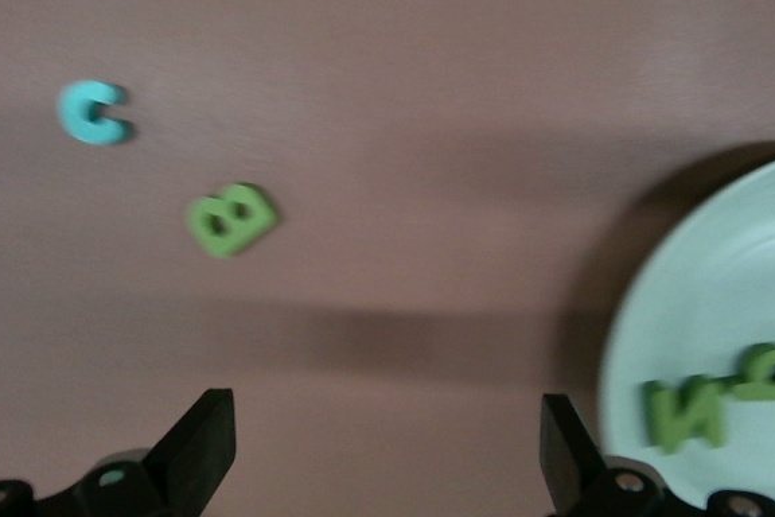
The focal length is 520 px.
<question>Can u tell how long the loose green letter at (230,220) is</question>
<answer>0.034 metres</answer>
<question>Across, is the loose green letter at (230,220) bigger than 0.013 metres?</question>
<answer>Yes</answer>
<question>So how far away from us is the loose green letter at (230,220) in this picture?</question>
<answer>0.214 metres</answer>
